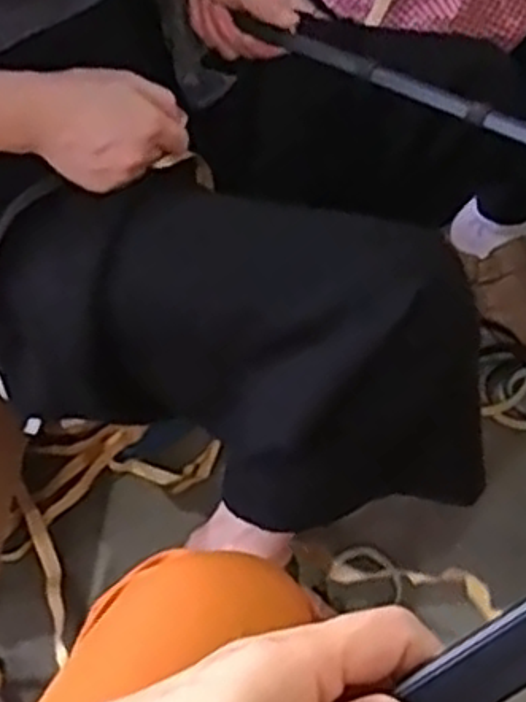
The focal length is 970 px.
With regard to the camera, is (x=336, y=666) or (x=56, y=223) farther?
(x=56, y=223)

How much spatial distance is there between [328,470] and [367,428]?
50 mm

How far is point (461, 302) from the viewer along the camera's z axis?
0.644 metres

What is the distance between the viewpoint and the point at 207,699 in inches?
10.21

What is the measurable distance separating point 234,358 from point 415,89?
0.225 m

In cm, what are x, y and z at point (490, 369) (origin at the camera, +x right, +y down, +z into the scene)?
(28.2, 2.3, 118.4)

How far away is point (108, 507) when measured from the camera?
1061 millimetres

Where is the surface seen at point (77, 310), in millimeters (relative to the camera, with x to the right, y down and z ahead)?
(-132, -28, 699)

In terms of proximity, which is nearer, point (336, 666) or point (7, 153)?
point (336, 666)

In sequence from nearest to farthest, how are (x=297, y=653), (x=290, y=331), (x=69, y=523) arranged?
1. (x=297, y=653)
2. (x=290, y=331)
3. (x=69, y=523)

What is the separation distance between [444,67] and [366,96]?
0.139m

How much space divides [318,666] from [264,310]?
0.421m

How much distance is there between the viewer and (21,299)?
70.4cm

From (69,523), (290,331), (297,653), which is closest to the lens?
(297,653)

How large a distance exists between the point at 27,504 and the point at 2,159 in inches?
18.19

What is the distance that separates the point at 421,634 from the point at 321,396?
15.57 inches

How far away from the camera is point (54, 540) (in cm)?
103.7

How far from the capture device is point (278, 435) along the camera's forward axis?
71.0 cm

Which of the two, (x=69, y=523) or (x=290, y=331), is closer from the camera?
(x=290, y=331)

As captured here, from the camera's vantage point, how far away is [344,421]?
688 millimetres

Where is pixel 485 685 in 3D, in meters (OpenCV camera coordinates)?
(0.063, 0.095, 0.269)

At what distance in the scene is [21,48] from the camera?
682 millimetres

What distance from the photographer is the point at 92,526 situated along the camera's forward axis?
105.4 cm
